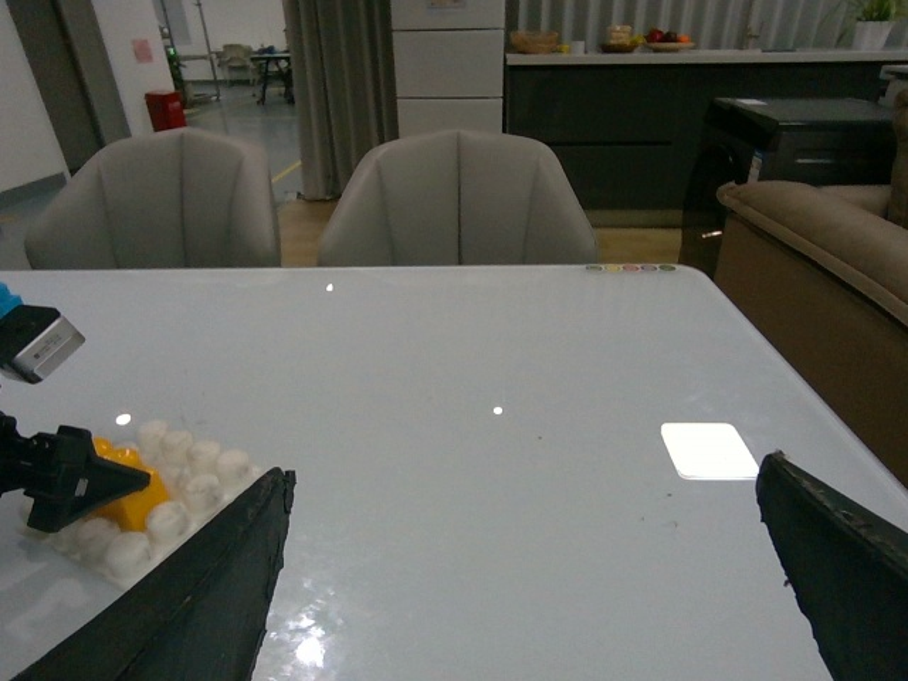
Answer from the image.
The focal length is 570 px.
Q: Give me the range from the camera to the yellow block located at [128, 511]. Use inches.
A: Its depth is about 15.2 in.
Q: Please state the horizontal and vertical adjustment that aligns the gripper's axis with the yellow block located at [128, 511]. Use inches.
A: You'd go 9.2 in to the left and 8.7 in down.
